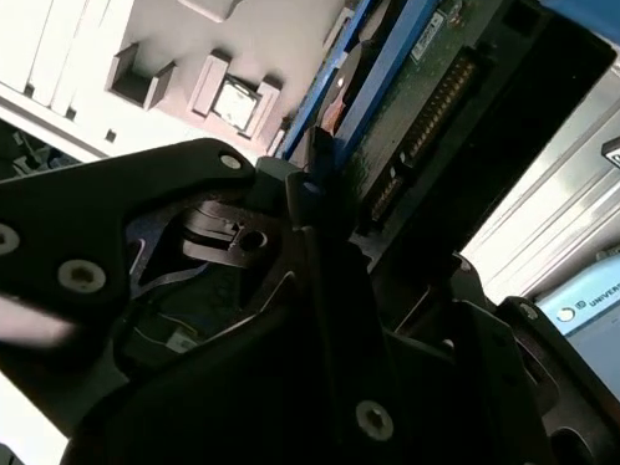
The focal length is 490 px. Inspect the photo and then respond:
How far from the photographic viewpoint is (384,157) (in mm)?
119

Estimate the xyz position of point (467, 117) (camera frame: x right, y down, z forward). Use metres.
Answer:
(0.033, -0.024, 0.101)

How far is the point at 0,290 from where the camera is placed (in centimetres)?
6.3

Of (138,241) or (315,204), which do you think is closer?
(138,241)

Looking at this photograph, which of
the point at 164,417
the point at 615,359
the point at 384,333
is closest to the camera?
the point at 164,417

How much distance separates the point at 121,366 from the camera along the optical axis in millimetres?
74

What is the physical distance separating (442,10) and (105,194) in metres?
0.092

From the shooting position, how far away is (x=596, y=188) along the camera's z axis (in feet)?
1.482

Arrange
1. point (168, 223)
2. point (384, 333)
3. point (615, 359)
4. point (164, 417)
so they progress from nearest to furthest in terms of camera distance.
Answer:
point (164, 417)
point (384, 333)
point (168, 223)
point (615, 359)

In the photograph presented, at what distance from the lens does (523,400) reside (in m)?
0.085

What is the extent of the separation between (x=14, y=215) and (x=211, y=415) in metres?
0.041

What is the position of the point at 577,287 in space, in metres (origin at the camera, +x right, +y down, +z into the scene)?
(0.261, 0.054, 0.474)

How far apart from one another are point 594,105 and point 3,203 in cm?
45.6

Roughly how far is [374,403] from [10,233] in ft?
0.187

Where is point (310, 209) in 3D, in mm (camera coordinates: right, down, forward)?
(0, -5, 114)

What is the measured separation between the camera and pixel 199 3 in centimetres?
25.4

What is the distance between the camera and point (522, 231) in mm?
483

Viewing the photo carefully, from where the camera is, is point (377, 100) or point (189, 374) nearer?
point (189, 374)

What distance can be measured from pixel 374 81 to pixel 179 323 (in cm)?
155.6

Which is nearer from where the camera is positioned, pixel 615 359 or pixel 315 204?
pixel 315 204

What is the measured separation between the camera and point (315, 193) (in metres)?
0.123

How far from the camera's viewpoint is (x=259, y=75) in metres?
0.409
